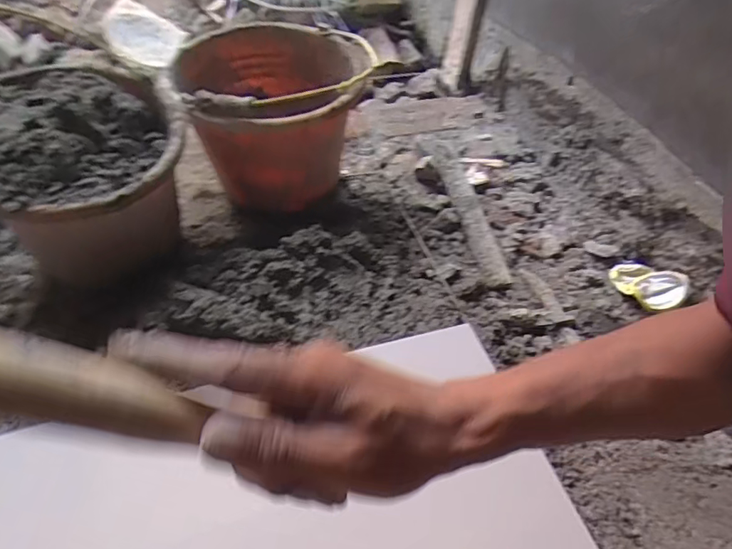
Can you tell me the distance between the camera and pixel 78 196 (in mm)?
544

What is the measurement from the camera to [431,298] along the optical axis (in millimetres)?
659

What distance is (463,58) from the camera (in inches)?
41.59

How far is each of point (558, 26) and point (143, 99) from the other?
592 millimetres

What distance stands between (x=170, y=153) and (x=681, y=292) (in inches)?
26.50

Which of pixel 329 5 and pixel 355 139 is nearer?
pixel 355 139

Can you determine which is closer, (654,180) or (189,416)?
(189,416)

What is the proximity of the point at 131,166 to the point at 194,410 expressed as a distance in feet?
1.654

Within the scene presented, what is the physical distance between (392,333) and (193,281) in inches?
10.10

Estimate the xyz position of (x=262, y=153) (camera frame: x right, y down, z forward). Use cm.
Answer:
(-13.9, -16.3, 70.4)

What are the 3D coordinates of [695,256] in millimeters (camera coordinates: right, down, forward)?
(445, -25, 709)

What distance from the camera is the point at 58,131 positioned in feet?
1.878

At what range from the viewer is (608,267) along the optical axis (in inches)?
29.68

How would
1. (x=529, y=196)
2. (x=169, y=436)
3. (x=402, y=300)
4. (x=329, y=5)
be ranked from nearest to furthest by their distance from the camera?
(x=169, y=436) < (x=402, y=300) < (x=529, y=196) < (x=329, y=5)

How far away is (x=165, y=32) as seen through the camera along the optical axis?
4.342 feet

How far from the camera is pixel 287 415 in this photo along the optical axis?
21.6 cm

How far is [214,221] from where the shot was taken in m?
0.798

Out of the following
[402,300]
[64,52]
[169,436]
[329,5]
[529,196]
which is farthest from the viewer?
[329,5]

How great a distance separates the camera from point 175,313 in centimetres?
58.0

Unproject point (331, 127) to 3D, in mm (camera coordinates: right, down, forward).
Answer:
(-45, -191, 681)

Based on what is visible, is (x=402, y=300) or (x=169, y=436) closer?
(x=169, y=436)

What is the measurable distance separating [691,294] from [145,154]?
2.382ft

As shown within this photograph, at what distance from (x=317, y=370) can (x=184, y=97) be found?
0.551m
